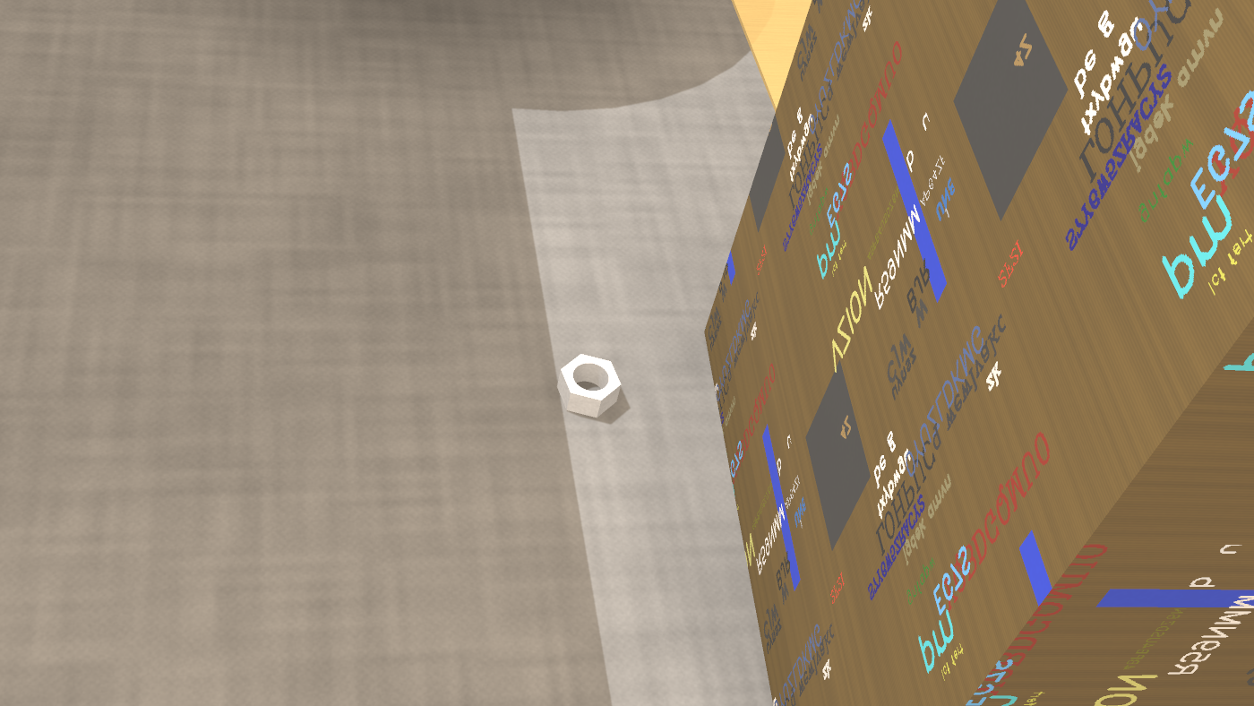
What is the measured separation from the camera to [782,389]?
29.7cm

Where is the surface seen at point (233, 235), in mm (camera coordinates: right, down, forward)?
(-99, -30, 356)

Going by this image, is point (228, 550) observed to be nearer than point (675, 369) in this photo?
Yes

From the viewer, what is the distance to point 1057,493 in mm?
183

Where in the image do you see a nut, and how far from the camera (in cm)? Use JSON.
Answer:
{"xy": [593, 374], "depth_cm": 34.3}

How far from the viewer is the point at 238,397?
1.060 ft

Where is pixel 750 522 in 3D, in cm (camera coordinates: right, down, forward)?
(2.7, 3.8, 31.6)

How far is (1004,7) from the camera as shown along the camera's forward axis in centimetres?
20.3

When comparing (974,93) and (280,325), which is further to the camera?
(280,325)

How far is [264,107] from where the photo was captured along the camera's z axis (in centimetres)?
39.0

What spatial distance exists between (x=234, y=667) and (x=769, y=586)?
11.0 centimetres

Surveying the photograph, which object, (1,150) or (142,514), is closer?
(142,514)

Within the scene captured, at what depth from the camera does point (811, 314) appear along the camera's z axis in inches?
11.05

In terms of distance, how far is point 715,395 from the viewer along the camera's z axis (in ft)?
1.146

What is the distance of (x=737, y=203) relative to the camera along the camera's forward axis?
1.307 ft

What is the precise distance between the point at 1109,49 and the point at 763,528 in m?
0.154

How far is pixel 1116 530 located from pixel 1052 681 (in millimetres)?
39
